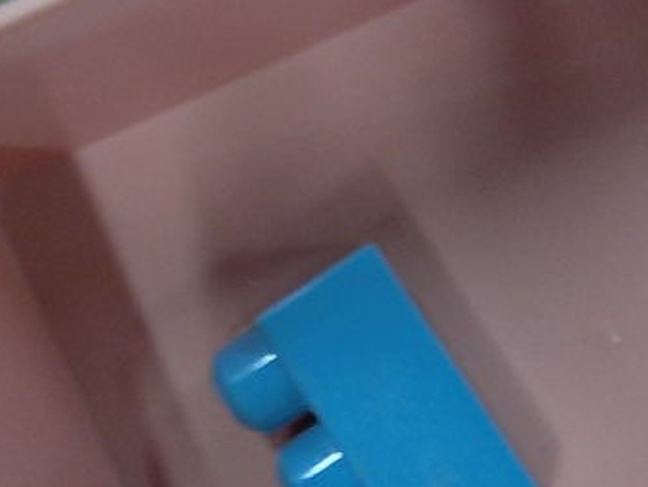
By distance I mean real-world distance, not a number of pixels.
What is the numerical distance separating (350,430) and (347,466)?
11mm

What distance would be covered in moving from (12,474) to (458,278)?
0.140 meters

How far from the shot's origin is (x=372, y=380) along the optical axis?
0.237 metres

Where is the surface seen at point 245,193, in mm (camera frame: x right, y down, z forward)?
(-24, -15, 267)

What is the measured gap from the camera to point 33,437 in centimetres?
21.2

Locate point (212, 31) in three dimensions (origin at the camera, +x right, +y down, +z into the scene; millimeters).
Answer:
(-27, -50, 211)

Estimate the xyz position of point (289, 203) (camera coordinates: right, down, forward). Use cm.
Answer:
(-1.1, -1.2, 26.8)

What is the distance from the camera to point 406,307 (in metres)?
0.238

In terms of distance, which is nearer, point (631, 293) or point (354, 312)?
point (354, 312)

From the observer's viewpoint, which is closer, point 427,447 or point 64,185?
point 427,447

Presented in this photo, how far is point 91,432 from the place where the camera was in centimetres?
25.7

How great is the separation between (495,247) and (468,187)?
2.0 cm

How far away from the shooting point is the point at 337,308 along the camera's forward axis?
0.776 ft

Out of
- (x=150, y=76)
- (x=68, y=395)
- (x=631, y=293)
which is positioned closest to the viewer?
(x=150, y=76)

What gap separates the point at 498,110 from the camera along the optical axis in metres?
0.271

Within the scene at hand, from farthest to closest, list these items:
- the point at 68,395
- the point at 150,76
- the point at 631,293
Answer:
the point at 631,293, the point at 68,395, the point at 150,76

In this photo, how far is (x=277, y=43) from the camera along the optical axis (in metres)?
0.247

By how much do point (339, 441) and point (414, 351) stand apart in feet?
0.102

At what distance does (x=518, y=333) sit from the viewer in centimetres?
27.2

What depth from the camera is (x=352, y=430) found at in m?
0.238

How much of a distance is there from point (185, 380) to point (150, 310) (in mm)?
23

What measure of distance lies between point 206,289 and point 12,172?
66mm

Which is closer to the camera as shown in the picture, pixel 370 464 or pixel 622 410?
pixel 370 464
